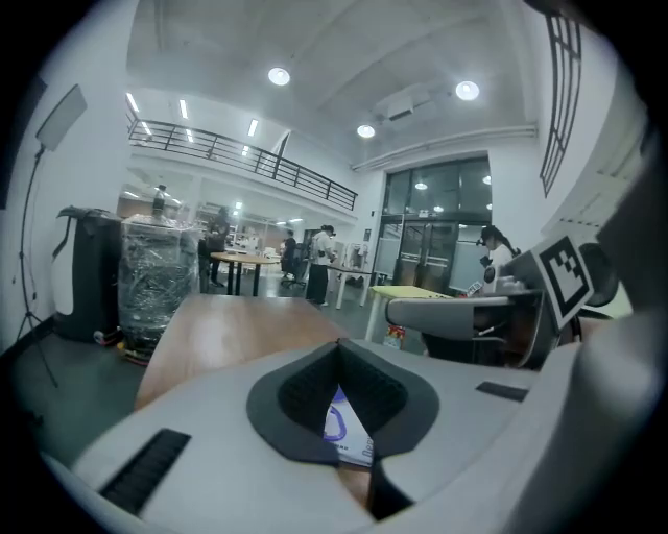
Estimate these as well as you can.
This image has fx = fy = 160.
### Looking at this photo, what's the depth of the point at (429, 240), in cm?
414.1 centimetres

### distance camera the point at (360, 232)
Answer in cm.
567.5 centimetres

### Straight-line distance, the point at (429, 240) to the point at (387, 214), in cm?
176.8 centimetres

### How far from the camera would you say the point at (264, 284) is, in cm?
361.8 centimetres

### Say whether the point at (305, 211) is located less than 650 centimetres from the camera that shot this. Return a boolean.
true

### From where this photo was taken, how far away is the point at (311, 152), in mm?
4588 millimetres

